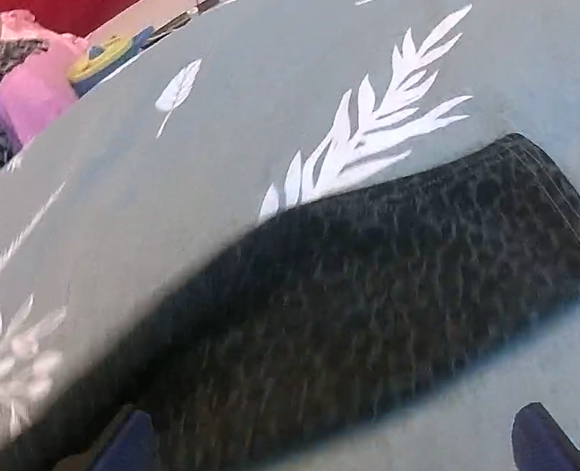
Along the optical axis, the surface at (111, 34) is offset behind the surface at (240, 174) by 141.8cm.
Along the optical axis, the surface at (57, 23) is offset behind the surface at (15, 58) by 160.0cm.
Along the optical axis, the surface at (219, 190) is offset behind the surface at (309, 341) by 10.8cm.
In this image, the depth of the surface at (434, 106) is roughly 27.6cm.
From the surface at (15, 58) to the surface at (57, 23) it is 211.3cm.
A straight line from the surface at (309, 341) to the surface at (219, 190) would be 14.6cm long.
